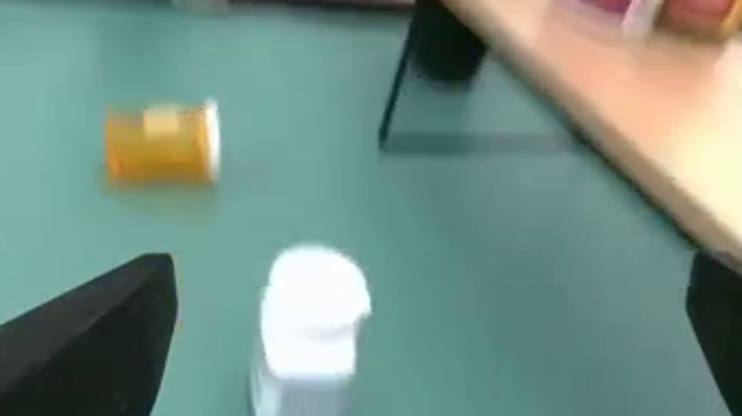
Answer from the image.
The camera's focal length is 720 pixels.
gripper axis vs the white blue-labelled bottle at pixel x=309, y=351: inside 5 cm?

no

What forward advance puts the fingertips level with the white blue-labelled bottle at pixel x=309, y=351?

137 mm

